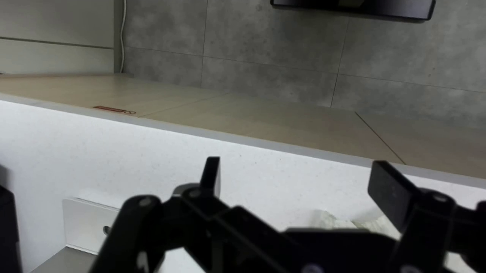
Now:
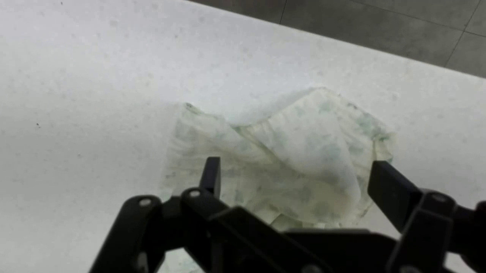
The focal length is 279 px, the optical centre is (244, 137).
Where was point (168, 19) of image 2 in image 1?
[313, 168]
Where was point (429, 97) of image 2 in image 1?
[468, 203]
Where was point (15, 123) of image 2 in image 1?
hidden
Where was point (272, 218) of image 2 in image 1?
out of view
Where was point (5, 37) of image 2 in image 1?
[222, 179]
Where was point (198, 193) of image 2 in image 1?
on the gripper
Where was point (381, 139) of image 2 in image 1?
hidden
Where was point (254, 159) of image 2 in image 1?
hidden
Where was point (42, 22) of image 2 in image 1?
[244, 171]
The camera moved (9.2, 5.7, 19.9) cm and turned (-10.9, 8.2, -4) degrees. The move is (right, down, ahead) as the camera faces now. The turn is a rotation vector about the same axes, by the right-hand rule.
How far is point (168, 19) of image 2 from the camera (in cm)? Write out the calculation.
Match in image 1: (313, 168)
Lens distortion: small
With the camera's turn undone = (313, 168) rotated by (10.9, -8.2, 4) degrees = (271, 118)
Disparity in x = 271 - 168 = 103 px
Pixels from centre = 271 - 244 = 27 px
Depth = (focal length * move right - pixels from centre * move ahead) / disparity = (279 * 9.2 - 27 * 19.9) / 103 = (2566.8 - 537.3) / 103 = 2029.5 / 103 = 19.7 cm
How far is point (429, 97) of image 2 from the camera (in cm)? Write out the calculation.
Match in image 1: (468, 203)
Lens distortion: small
With the camera's turn undone = (468, 203) rotated by (10.9, -8.2, 4) degrees = (401, 157)
Disparity in y = 157 - 97 = 60 px
Pixels from centre = 157 - 137 = 20 px
Depth = (focal length * move down - pixels from centre * move ahead) / disparity = (279 * 5.7 - 20 * 19.9) / 60 = (1590.3 - 398) / 60 = 1192.3 / 60 = 19.9 cm
